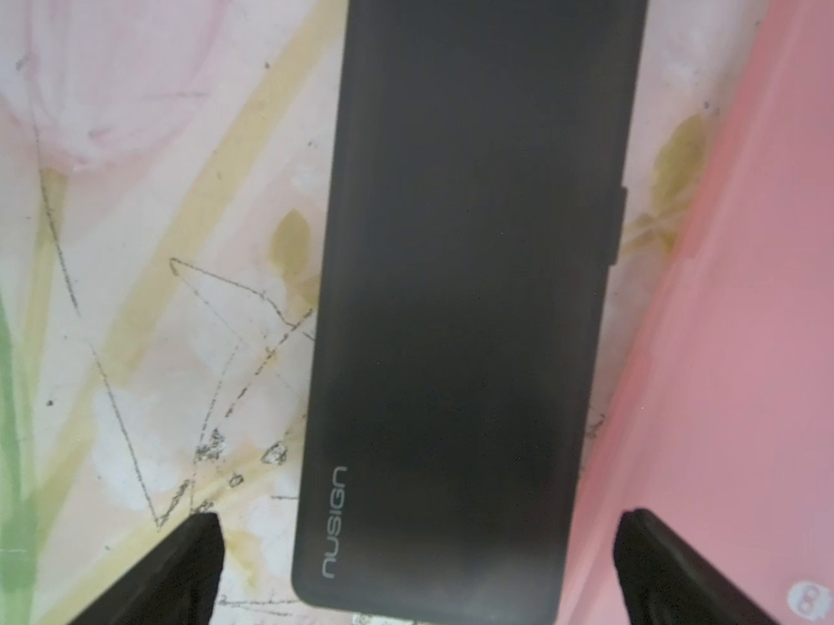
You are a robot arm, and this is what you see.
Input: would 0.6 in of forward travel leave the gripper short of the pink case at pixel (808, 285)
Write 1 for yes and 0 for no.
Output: 1
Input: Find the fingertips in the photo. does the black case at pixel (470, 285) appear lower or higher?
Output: higher
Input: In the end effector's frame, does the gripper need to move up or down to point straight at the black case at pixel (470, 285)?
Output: up
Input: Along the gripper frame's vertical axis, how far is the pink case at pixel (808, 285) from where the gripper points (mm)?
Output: up 41 mm
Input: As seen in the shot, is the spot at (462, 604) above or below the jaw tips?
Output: below
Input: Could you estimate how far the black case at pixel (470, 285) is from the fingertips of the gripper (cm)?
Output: 5.4 cm
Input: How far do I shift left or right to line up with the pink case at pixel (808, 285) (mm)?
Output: right 97 mm
